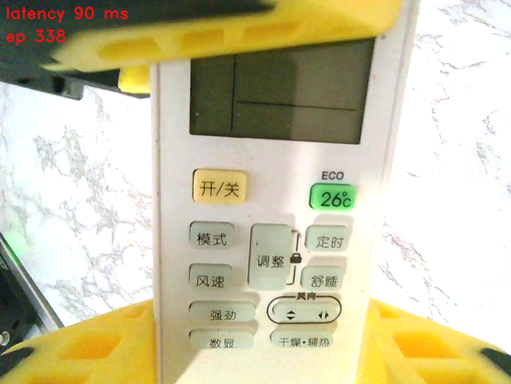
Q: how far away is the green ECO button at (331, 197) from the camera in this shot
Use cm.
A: Approx. 6.8 centimetres
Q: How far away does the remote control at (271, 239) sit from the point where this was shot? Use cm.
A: Approx. 7.0 centimetres
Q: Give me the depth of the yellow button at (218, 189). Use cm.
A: Approx. 6.6 centimetres
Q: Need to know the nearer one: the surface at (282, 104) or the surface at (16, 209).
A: The surface at (282, 104)
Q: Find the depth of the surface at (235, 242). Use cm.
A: Approx. 7.0 centimetres
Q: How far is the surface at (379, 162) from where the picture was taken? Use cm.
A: Approx. 6.8 centimetres
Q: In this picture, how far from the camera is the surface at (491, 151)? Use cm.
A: Approx. 21.8 centimetres
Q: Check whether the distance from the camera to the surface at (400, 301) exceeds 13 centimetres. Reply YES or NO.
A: YES
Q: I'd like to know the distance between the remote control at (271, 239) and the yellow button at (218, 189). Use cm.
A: Approx. 1.6 centimetres
